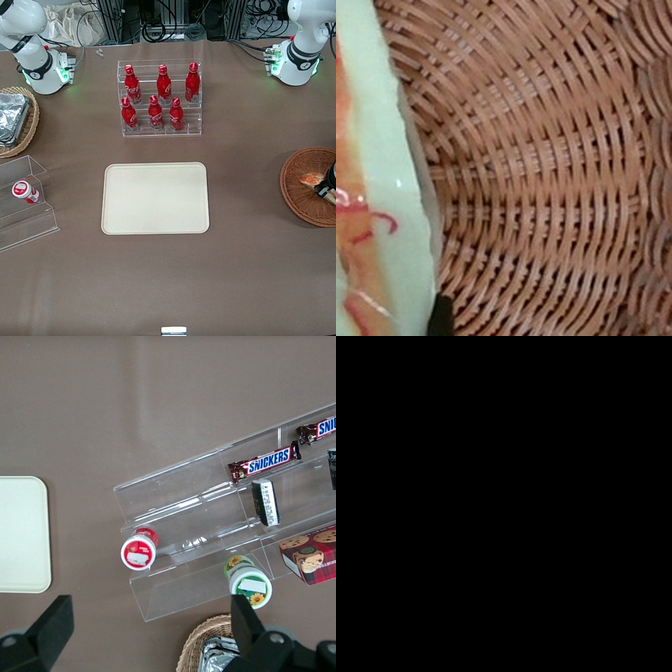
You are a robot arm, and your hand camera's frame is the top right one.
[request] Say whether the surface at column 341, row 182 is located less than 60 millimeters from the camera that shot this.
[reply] No.
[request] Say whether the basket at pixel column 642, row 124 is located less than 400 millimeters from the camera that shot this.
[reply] Yes.
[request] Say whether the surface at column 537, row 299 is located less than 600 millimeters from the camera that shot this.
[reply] Yes.
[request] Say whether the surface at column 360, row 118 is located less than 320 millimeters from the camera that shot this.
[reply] Yes.
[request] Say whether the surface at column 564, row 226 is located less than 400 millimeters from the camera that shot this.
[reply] Yes.
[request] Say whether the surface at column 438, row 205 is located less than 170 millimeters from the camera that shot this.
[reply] No.
